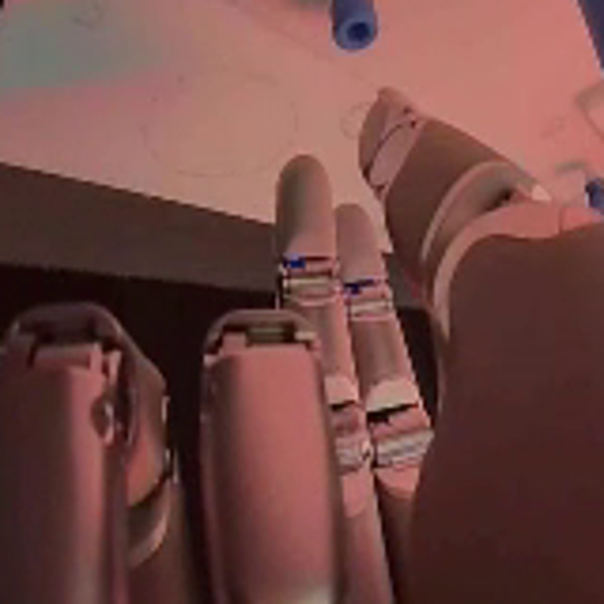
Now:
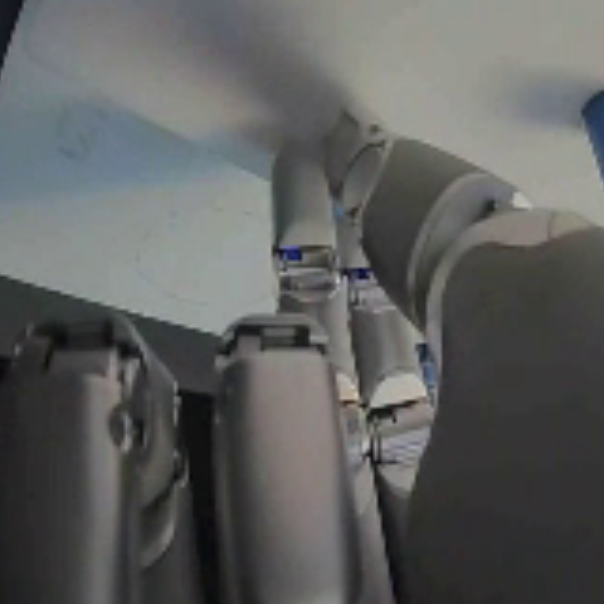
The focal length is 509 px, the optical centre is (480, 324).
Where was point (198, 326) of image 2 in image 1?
[207, 204]
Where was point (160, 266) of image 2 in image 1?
[166, 138]
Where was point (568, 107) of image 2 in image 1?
out of view
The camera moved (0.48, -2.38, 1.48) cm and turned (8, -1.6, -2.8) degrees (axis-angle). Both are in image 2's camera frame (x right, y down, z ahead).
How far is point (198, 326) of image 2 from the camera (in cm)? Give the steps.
Same point in image 1: (207, 204)
Lens distortion: too large to triangulate
Depth: about 22.4 cm
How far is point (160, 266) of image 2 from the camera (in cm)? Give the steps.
Same point in image 1: (166, 138)
Lens distortion: too large to triangulate
Depth: about 18.0 cm
